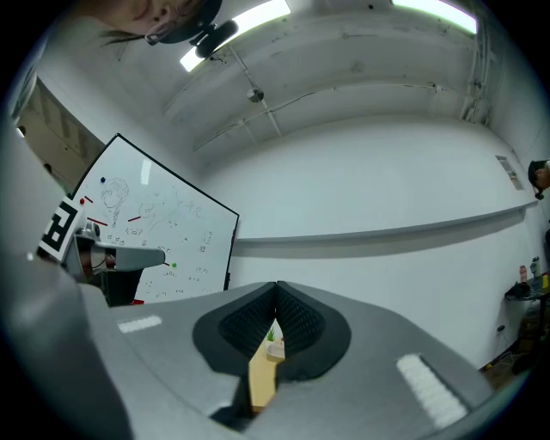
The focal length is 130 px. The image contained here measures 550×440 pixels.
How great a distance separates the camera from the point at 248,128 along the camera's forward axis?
5.325 ft

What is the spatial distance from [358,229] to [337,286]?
17.13 inches

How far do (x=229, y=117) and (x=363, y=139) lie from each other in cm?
194.0

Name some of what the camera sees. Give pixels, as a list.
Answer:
- small plant (271, 333)

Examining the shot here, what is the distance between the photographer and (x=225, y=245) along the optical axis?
1054 millimetres

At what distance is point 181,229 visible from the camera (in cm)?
75.8

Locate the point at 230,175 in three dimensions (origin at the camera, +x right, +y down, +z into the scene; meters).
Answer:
(-0.678, -0.608, 1.798)

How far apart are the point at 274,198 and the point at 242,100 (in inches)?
62.96

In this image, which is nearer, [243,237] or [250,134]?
[243,237]

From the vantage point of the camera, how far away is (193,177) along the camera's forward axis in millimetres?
2109

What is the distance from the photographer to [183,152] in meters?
1.927

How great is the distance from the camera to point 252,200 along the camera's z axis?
4.430 feet

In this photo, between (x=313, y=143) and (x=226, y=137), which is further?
(x=226, y=137)

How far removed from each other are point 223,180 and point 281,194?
1097 mm

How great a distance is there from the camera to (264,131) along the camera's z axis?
5.644 ft

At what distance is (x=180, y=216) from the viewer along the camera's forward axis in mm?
767

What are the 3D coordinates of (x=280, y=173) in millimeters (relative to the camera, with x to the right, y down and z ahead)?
(41, -476, 1361)

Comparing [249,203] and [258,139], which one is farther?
[258,139]
